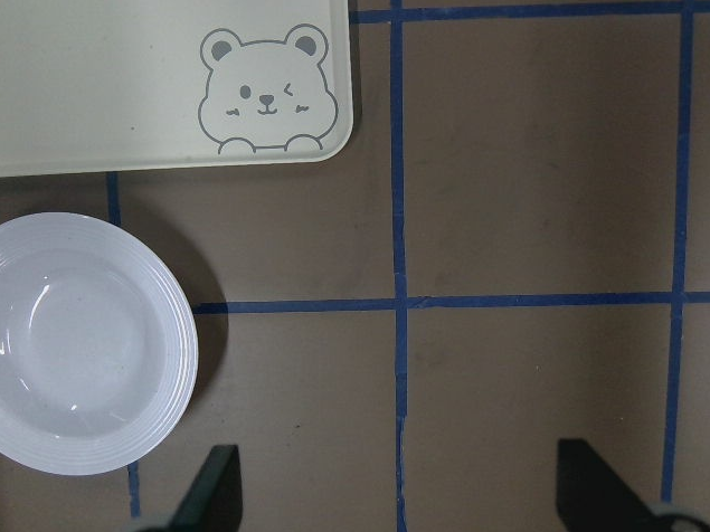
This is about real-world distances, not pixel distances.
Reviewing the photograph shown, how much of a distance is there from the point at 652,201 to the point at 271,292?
33.2 centimetres

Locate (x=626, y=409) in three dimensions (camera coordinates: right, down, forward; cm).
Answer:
(24.0, 12.7, 45.3)

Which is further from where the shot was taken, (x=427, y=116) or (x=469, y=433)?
(x=469, y=433)

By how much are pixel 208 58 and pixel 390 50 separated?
15.0cm

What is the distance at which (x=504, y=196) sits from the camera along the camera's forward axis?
17.05 inches

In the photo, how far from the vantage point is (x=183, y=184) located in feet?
1.443

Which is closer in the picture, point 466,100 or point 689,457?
point 466,100

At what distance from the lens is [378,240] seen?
44.1 centimetres

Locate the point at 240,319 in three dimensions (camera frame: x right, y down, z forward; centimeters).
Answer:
(-10.0, 4.6, 45.3)

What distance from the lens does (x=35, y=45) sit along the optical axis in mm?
427

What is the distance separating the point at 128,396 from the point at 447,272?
0.975ft

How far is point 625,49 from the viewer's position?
0.415m

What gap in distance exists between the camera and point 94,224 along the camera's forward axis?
41.5 cm

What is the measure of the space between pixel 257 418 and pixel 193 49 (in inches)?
12.59

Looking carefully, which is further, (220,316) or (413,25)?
(220,316)

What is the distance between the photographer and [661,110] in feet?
1.378

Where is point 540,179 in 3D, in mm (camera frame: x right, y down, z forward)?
(155, -73, 430)

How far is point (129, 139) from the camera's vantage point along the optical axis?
435mm

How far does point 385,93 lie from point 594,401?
32.3 centimetres

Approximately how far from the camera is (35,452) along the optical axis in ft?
1.462

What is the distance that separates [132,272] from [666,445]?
0.485 meters
